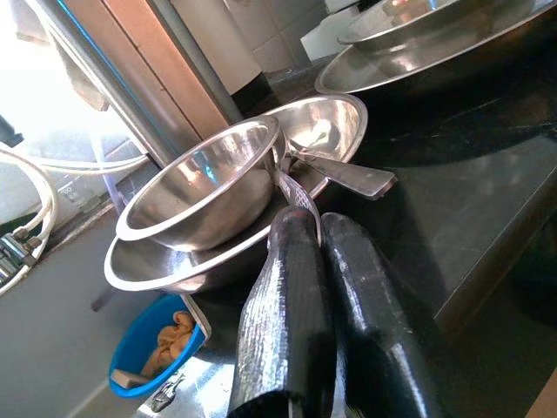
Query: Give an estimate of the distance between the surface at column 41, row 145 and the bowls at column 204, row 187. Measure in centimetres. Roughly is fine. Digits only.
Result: 38
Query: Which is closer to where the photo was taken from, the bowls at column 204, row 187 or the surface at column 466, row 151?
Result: surface at column 466, row 151
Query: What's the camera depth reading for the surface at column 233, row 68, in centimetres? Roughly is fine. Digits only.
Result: 47
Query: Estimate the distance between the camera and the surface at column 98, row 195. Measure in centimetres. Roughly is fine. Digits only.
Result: 52
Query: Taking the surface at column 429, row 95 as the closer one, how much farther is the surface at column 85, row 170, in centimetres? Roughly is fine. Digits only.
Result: 24
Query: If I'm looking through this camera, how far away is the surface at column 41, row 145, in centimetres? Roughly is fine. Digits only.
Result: 50
